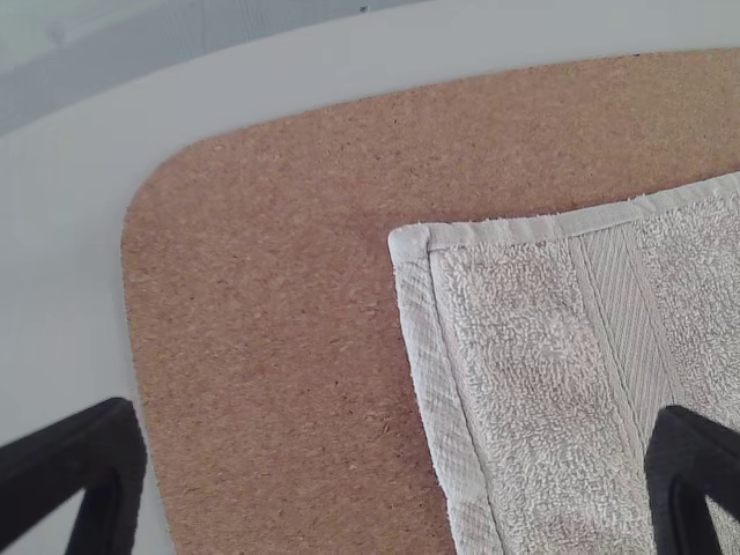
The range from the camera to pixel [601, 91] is 234 millimeters.
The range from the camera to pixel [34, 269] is 215 millimeters.
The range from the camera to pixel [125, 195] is 224 millimeters.
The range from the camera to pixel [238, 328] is 205 millimeters.
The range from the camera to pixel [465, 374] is 199 millimeters.
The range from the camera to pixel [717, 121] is 231 millimeters.
